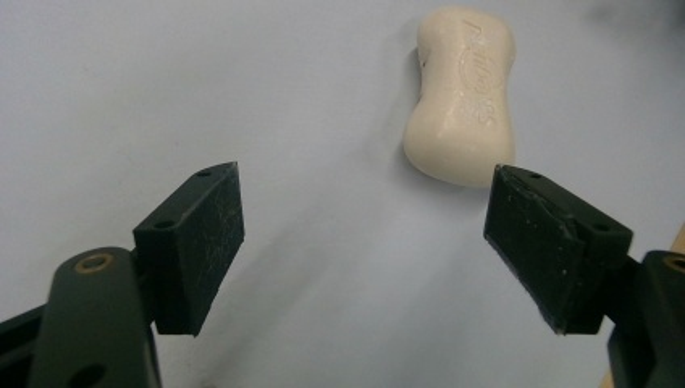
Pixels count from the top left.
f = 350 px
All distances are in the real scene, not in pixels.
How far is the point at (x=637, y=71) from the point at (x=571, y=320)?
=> 22.4 centimeters
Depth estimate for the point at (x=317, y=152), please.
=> 16.5 centimeters
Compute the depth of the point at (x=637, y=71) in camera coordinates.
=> 21.8 centimeters
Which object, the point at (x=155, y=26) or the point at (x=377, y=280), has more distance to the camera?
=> The point at (x=155, y=26)
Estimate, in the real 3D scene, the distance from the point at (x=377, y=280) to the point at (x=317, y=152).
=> 6.4 centimeters
